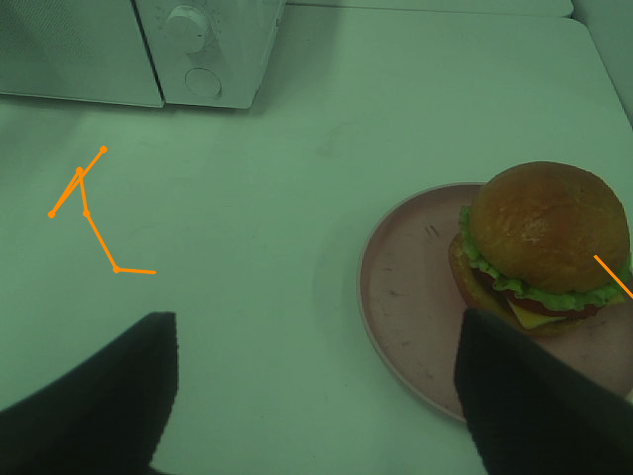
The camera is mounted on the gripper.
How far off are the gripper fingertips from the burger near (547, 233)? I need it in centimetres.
~21.6 cm

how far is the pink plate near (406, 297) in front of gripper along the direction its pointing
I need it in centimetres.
~23.2 cm

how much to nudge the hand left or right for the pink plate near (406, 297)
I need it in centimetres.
7.4 cm right

